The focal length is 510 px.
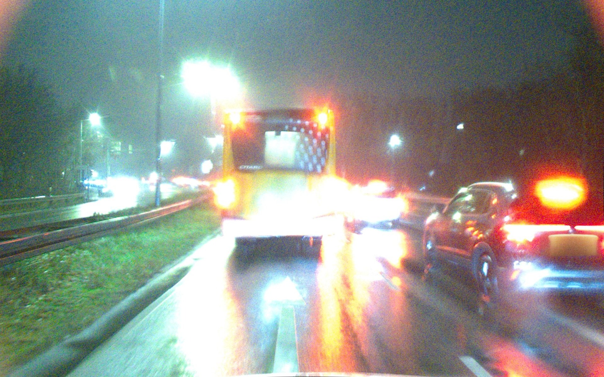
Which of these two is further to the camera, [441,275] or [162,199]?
[162,199]

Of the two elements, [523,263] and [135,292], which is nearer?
[523,263]

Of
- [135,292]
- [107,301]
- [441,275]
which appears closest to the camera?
[107,301]

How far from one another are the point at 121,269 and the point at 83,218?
295 centimetres

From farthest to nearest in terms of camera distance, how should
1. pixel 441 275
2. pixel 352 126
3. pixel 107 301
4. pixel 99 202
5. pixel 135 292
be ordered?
pixel 352 126 > pixel 99 202 > pixel 441 275 > pixel 135 292 > pixel 107 301

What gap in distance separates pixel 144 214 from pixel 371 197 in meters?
8.27

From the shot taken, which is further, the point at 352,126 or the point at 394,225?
the point at 352,126

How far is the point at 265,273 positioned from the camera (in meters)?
10.7

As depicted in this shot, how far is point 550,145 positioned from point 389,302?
22.1 meters

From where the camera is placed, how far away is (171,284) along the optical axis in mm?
7798

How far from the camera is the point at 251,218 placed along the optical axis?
10671mm

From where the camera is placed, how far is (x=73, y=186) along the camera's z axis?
4350 cm

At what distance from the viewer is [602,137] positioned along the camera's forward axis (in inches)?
837

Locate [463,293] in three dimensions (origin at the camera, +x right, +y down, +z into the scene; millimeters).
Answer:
(2128, 1399, 6905)

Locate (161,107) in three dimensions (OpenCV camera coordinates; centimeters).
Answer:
(-452, -231, 1574)

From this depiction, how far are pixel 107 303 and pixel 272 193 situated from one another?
4751 millimetres

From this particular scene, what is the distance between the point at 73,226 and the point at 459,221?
22.6ft

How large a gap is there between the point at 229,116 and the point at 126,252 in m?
3.35

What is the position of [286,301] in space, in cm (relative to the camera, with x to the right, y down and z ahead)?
(-42, 230, 1058)

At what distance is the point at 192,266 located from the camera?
967 cm

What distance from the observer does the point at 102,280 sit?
25.4 feet

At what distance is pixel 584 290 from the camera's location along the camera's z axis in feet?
19.9

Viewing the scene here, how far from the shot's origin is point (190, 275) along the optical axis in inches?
338
